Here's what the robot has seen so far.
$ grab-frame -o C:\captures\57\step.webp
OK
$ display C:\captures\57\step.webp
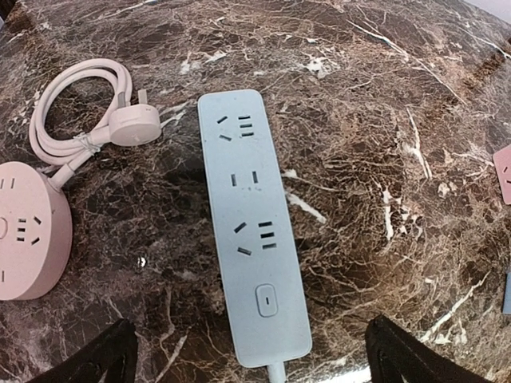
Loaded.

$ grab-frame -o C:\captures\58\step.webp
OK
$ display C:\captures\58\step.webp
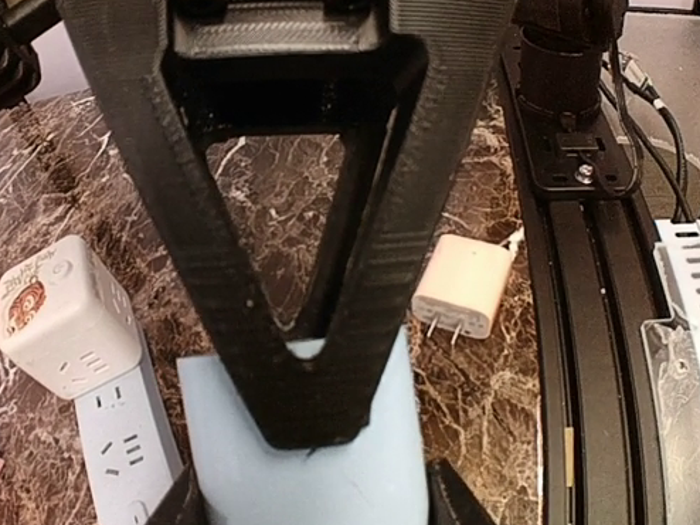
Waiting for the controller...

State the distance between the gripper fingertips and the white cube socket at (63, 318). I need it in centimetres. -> 15.4 centimeters.
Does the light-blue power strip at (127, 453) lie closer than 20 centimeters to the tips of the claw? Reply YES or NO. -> YES.
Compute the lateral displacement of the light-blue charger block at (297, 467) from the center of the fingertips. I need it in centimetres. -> 0.5 centimeters left.
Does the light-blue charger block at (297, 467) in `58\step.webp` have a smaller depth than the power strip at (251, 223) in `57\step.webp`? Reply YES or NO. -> YES.
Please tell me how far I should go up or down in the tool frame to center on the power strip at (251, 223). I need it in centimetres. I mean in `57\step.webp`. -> 0.9 centimeters up.
